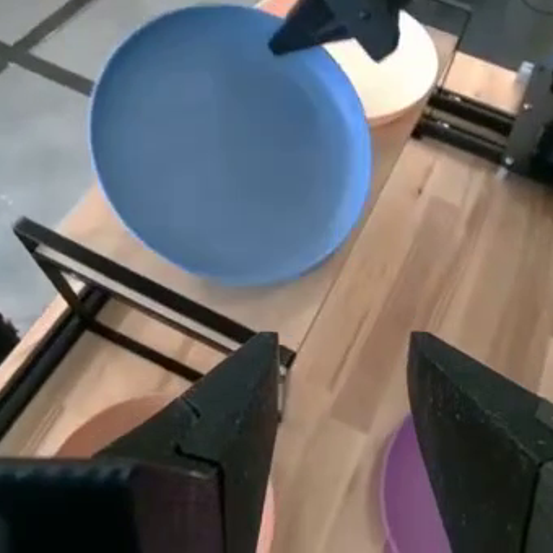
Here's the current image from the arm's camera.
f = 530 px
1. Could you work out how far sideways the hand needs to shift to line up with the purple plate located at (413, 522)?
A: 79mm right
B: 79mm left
A
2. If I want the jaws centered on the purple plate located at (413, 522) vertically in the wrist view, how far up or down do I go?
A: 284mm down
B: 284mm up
A
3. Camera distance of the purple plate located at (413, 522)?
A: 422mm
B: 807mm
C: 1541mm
A
